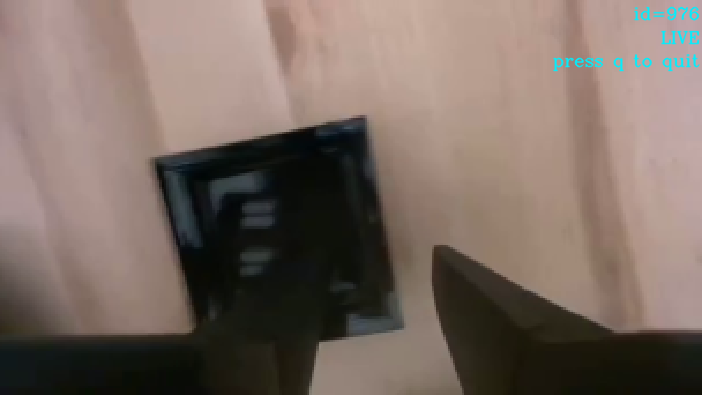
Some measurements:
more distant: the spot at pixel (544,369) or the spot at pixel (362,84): The spot at pixel (362,84)
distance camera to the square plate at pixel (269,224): 10.7 cm
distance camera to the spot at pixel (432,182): 11.4 cm
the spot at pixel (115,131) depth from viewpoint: 11.7 cm
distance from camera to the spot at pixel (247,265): 10.8 cm
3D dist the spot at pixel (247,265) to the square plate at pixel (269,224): 1.5 cm
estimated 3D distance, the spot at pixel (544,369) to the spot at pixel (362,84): 8.8 cm
